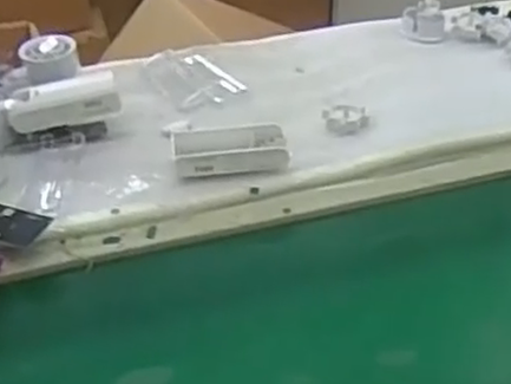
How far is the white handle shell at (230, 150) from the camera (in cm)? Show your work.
Opposite edges: (173, 155), (286, 146)
True size ~ 10.7 cm
Size in the image = sqrt((286 - 173)**2 + (155 - 146)**2) = 113 px
Focal length ~ 840 px
Depth = focal length * true size / size in the image = 840 * 10.7 / 113 = 79.5 cm
